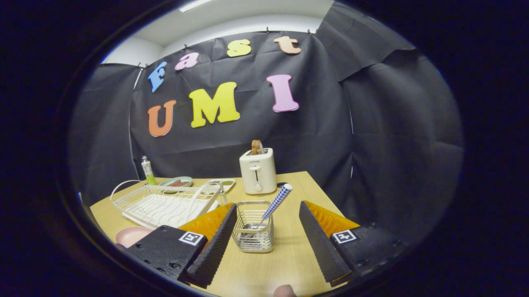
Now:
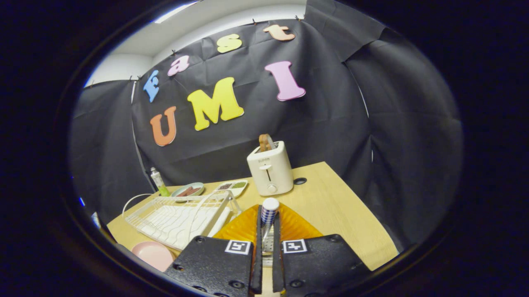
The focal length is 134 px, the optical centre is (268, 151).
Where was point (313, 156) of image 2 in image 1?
[296, 165]
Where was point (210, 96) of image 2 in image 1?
[211, 97]
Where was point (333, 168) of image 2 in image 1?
[314, 178]
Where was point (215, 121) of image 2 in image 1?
[211, 121]
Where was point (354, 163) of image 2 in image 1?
[334, 175]
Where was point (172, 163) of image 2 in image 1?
[163, 155]
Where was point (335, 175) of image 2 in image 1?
[315, 184]
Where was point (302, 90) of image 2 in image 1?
[296, 105]
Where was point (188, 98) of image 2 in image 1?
[190, 95]
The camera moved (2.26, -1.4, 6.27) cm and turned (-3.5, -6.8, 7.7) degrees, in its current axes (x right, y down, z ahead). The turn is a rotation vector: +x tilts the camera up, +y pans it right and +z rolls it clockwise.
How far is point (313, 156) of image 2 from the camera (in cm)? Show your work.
In image 1: (296, 165)
Lens distortion: small
Corrected for the turn = (296, 165) rotated by (3.5, 6.8, -7.7) degrees = (314, 152)
Parallax in y = 152 - 156 = -4 px, too small to triangulate
Depth ≈ 73.8 cm
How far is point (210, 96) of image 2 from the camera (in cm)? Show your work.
In image 1: (211, 97)
Lens distortion: too large to triangulate
Depth ≈ 70.4 cm
